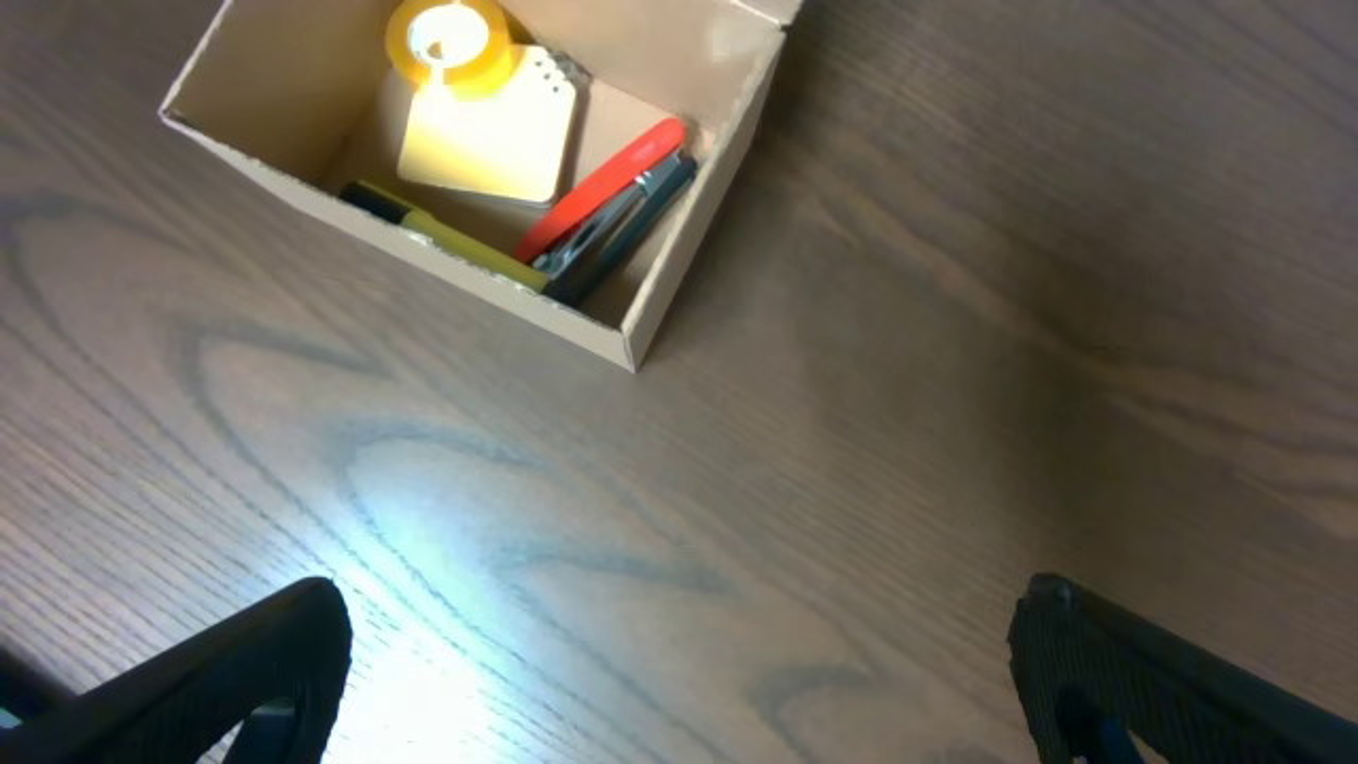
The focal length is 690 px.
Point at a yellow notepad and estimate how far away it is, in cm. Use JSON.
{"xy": [482, 147], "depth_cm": 33.6}
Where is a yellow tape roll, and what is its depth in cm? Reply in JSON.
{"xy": [450, 45], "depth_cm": 33.2}
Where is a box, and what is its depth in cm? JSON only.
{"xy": [285, 96], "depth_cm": 29.6}
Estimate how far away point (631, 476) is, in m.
0.334
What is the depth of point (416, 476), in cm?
33.1
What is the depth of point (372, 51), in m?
0.338
